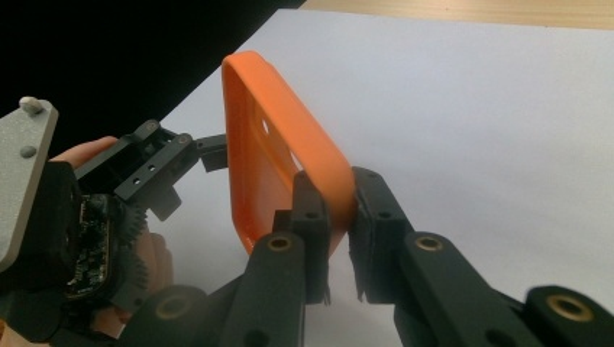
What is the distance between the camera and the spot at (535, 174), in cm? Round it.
23 centimetres
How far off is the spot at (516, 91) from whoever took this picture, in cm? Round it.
28 centimetres
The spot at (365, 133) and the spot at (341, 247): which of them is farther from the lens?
the spot at (365, 133)
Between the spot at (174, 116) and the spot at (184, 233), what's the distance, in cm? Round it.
21 centimetres
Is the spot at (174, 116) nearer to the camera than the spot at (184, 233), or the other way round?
the spot at (184, 233)
